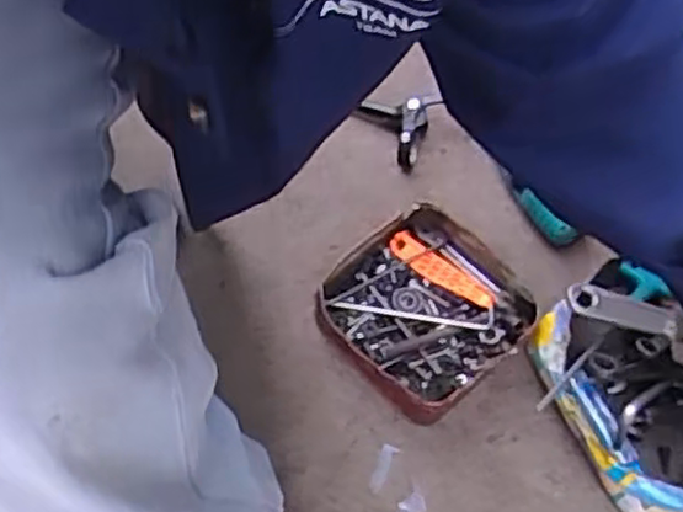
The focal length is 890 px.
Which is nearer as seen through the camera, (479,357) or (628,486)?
(628,486)

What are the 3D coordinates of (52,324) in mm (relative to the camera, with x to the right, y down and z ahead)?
(-97, 23, 297)

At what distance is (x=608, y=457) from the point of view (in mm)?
738

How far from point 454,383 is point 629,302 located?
0.169 meters

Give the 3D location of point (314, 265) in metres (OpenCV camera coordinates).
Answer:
(-0.026, 0.009, 0.867)

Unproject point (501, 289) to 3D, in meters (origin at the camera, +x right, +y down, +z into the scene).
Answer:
(0.150, 0.032, 0.839)

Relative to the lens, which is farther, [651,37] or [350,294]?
[350,294]

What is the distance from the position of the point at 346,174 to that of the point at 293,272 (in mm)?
115

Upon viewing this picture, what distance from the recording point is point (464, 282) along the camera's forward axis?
84.8cm

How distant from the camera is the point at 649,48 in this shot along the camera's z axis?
17.97 inches

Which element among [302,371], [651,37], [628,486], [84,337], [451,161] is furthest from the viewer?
[451,161]

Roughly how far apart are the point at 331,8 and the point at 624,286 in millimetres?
541

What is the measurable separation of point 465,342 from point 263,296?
0.199 m

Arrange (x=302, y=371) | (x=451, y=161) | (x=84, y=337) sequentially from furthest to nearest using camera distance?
1. (x=451, y=161)
2. (x=302, y=371)
3. (x=84, y=337)

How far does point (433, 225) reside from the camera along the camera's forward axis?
0.870 m

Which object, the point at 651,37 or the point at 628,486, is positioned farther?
the point at 628,486

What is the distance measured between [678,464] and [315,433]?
1.082ft

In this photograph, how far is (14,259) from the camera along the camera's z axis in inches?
11.23

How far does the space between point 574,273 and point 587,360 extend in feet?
0.447

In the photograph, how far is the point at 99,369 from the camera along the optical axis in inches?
12.86

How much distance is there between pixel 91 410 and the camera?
33.3cm

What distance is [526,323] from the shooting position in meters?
0.824

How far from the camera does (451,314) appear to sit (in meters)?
0.837
